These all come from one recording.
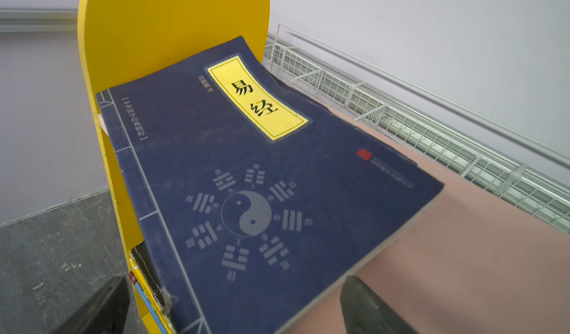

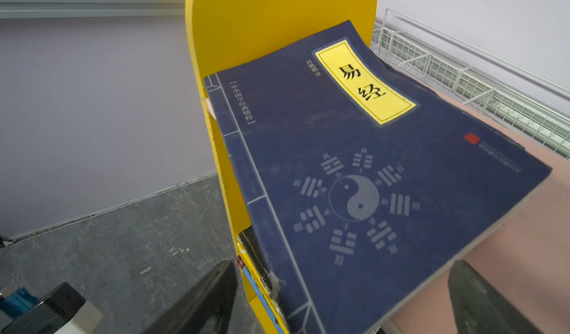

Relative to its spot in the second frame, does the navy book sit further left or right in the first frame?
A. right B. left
B
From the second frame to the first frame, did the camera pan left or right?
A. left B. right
B
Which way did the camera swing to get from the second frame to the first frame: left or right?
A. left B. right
B
